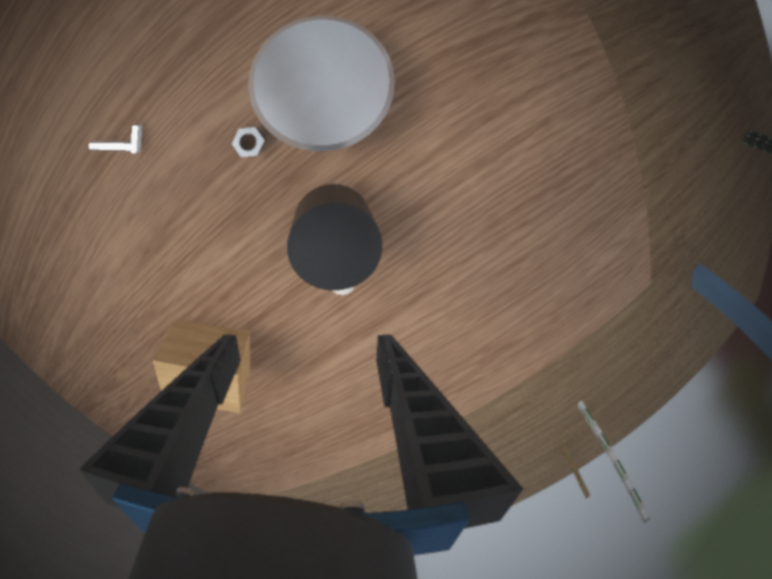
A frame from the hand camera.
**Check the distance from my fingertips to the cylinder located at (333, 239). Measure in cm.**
7.1cm.

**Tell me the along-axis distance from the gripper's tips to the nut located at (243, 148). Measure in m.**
0.096m.

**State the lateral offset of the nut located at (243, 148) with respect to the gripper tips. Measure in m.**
Left: 0.049m.

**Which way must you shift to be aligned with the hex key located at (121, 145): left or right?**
Left.

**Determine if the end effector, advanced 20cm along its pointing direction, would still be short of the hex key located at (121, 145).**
Nope.

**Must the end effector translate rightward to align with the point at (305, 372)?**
Nope.

